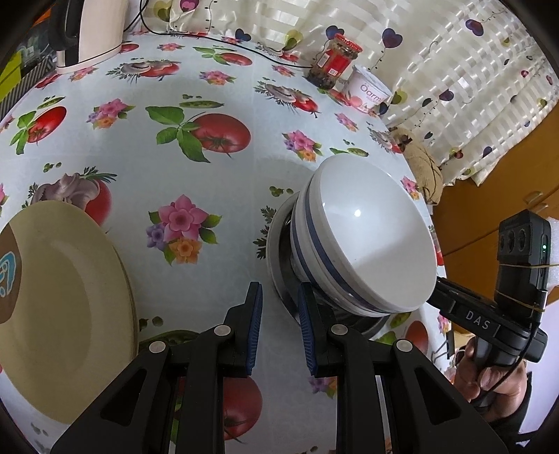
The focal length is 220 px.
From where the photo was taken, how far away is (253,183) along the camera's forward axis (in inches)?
7.84

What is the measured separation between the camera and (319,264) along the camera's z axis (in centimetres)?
10.7

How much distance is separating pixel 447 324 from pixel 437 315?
4.5 centimetres

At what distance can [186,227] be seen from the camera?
155mm

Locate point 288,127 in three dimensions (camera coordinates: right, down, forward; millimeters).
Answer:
(14, -142, 260)

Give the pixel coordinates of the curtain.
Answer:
(436,52)

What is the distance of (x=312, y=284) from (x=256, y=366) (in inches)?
3.14

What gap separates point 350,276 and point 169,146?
191mm

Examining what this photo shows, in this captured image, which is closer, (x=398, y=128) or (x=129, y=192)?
(x=129, y=192)

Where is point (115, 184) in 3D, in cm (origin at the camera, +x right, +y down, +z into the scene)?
(-13.7, -4.2, 14.0)

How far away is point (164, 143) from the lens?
0.572 feet

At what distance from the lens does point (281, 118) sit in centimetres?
26.2

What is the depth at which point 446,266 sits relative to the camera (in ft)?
2.57

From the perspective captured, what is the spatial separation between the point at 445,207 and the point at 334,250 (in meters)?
1.06

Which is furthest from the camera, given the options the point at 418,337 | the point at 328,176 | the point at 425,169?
the point at 425,169

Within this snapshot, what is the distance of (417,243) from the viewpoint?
13.8 cm

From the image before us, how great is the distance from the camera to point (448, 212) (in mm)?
789

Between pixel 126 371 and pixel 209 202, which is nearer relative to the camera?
pixel 126 371
